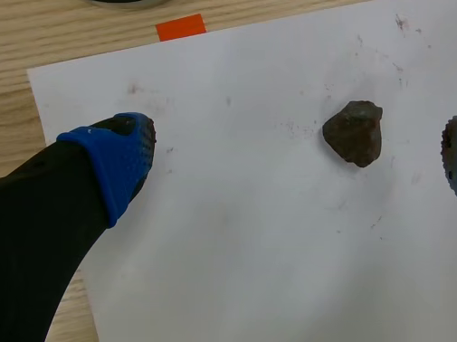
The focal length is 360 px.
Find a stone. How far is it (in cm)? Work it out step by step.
Location: (351, 131)
Opposite edges: (337, 154), (382, 109)
Size in the image = √((382 − 337)² + (154 − 109)²) = 64 px
True size ≈ 2.6 cm
Depth = focal length × true size / size in the image = 360 × 2.6 / 64 = 14.6 cm
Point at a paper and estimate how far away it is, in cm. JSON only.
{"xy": [254, 238], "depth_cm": 16.4}
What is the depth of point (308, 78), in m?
0.158
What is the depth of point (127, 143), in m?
0.094
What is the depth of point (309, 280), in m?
0.167
